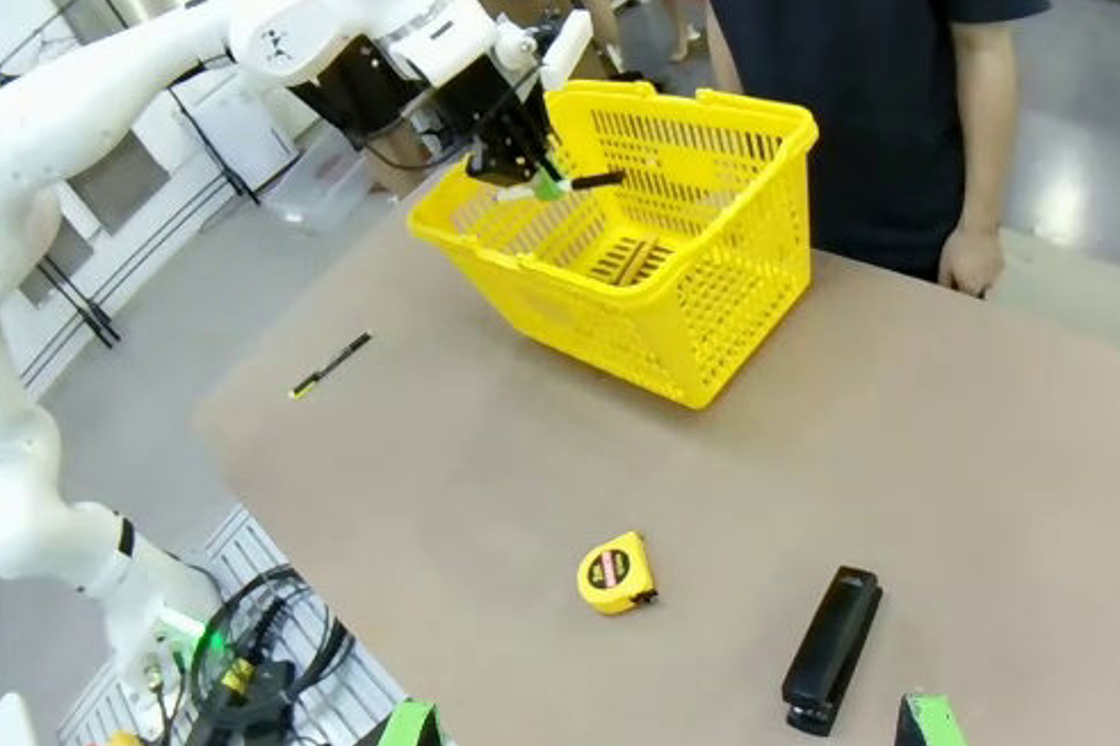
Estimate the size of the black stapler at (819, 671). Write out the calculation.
Actual size: about 11.9 cm
Opposite edges: (798, 729), (858, 571)
Apparent size = sqrt((858 - 798)^2 + (729 - 571)^2) = 169 px
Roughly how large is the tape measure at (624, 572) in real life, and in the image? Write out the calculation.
Actual size: about 6.0 cm
Opposite edges: (580, 587), (649, 564)
Apparent size = sqrt((649 - 580)^2 + (587 - 564)^2) = 73 px
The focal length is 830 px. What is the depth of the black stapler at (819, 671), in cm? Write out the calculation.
Distance = focal length * actual size / apparent size = 830 * 11.9 / 169 = 58.4 cm
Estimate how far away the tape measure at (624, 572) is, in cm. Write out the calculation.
Distance = focal length * actual size / apparent size = 830 * 6.0 / 73 = 68.2 cm
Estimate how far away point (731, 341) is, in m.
0.730
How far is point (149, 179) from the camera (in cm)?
344.8
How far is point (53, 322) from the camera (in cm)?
332.5
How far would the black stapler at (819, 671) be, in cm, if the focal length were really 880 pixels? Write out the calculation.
Distance = focal length * actual size / apparent size = 880 * 11.9 / 169 = 62.0 cm
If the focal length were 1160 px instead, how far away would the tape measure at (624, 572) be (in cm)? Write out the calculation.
Distance = focal length * actual size / apparent size = 1160 * 6.0 / 73 = 95.3 cm
